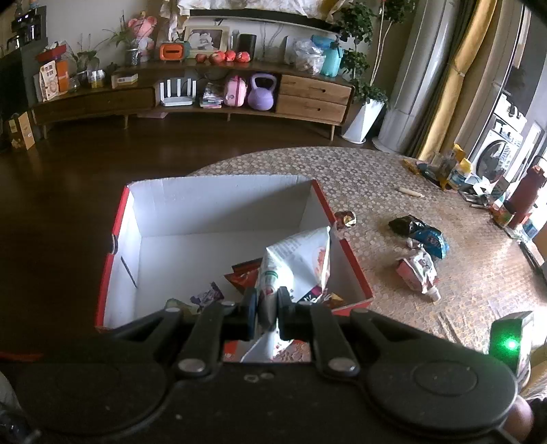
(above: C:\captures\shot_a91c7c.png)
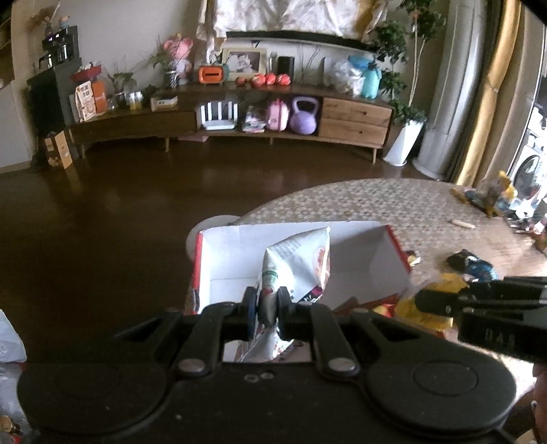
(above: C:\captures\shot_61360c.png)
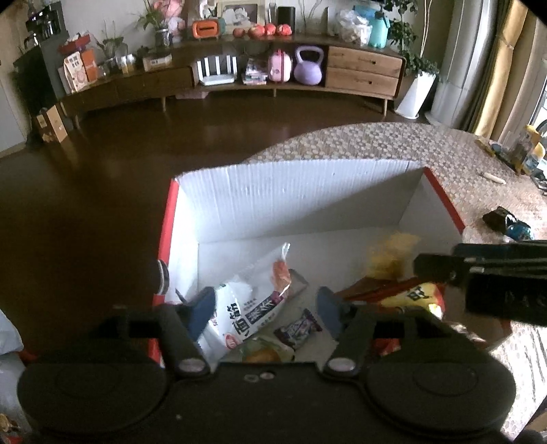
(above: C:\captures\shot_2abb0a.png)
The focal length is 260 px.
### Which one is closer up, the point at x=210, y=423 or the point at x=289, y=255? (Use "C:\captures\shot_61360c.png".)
the point at x=210, y=423

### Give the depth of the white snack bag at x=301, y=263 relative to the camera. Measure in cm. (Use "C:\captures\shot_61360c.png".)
18.9 cm

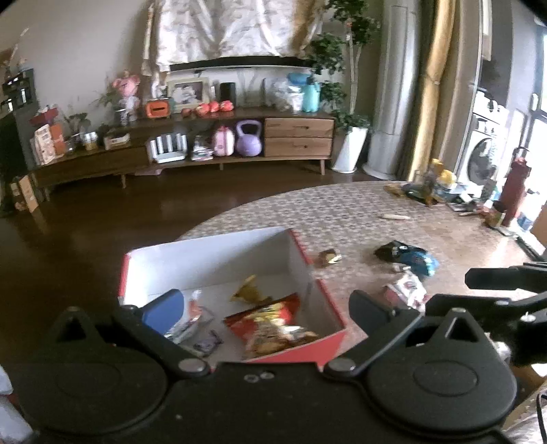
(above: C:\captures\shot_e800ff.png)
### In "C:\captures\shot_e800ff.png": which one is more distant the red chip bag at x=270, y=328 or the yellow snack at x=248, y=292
the yellow snack

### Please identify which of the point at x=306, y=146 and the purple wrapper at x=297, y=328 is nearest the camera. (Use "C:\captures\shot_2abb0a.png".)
the purple wrapper at x=297, y=328

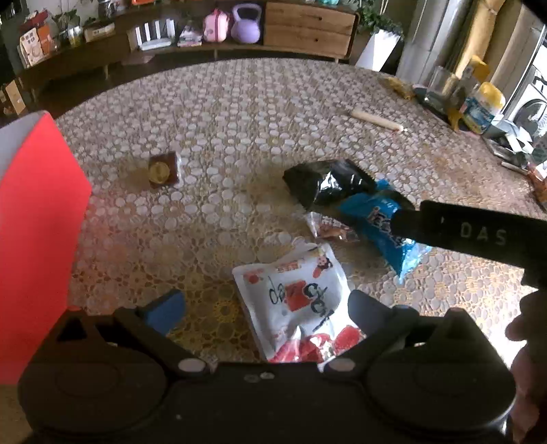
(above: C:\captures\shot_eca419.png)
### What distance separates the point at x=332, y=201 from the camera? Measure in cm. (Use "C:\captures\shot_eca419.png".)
22.0 cm

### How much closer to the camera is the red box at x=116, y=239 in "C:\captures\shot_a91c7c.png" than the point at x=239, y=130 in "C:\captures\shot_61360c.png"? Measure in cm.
142.9 cm

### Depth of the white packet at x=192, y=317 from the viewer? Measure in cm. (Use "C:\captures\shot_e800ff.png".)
36.5 cm

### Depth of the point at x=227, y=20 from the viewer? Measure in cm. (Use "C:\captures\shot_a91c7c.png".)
135.8 cm

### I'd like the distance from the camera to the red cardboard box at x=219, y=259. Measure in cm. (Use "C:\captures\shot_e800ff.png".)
43.2 cm

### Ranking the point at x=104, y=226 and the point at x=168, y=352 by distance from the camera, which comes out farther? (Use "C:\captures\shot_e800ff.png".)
the point at x=104, y=226

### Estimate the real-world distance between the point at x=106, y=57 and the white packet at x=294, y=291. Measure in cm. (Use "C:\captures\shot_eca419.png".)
190.5 cm

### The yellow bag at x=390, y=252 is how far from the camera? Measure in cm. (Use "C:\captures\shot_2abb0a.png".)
22.3 cm

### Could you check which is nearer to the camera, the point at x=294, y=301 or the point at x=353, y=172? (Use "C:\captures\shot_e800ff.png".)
the point at x=294, y=301

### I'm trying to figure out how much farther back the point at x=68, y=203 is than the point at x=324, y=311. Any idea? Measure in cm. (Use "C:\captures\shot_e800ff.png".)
127.9 cm

